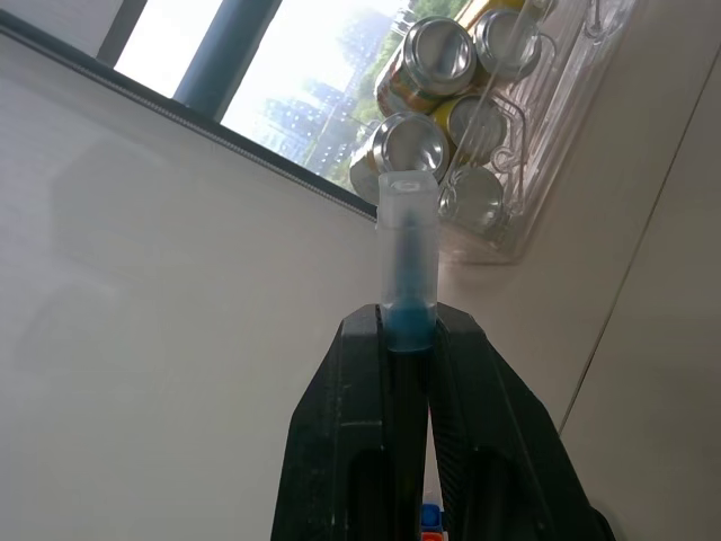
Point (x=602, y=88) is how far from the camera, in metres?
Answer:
0.319m
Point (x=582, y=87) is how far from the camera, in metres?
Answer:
0.328m
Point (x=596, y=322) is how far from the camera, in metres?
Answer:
0.229m
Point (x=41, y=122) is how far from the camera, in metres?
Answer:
0.517m
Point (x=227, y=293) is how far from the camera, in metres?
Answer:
0.591m
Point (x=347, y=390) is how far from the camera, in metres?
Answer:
0.066m
